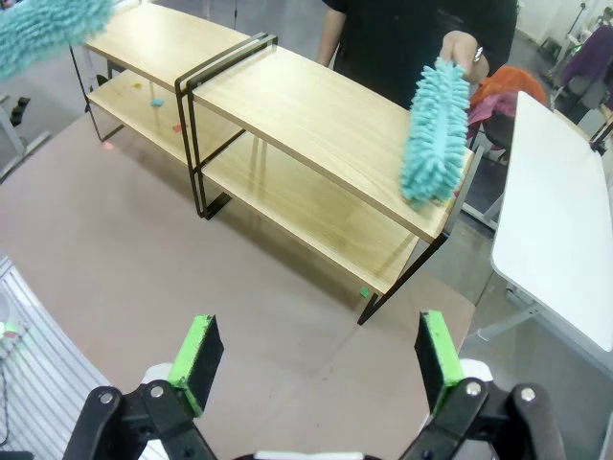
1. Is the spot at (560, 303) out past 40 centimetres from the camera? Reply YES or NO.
YES
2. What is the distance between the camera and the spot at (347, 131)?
46 centimetres
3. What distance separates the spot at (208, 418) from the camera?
54 centimetres
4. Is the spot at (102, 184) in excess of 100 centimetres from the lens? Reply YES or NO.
NO
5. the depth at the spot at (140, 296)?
63 centimetres
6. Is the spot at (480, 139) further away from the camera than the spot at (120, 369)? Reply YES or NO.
YES
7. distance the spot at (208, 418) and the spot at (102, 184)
59 centimetres
